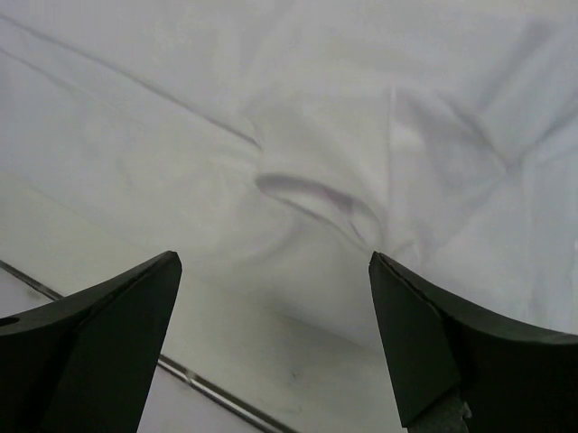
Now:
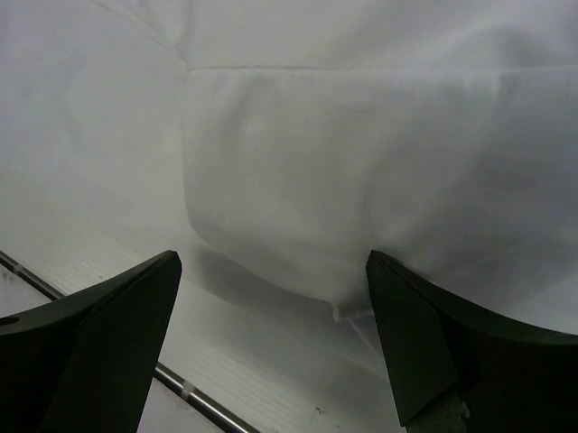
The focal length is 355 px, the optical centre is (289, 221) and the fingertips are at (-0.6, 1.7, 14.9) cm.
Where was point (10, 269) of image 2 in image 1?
[35, 288]
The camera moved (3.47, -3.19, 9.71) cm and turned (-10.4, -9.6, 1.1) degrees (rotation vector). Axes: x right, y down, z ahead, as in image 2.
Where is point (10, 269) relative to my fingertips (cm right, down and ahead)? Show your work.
In image 1: (35, 288)
Lens distortion: small
With the camera's turn undone = (35, 288) rotated by (10.4, 9.6, -1.1) degrees = (120, 223)
Disparity in x = 120 - 10 = 110 px
Pixels from centre = 120 - 289 = -169 px
Depth = (focal length * move right - pixels from centre * move ahead) / disparity = (355 * 3.47 - (-169) * 9.71) / 110 = (1231.85 - (-1640.99)) / 110 = 2872.84 / 110 = 26.1 cm
Right of the camera ~ -20.8 cm
Down from the camera ~ 3.5 cm
Offset = (right, down, depth) - fingertips = (-20.8, 3.5, 26.1) - (-0.6, 1.7, 14.9) = (-20.2, 1.8, 11.2) cm
Between the fingers? no
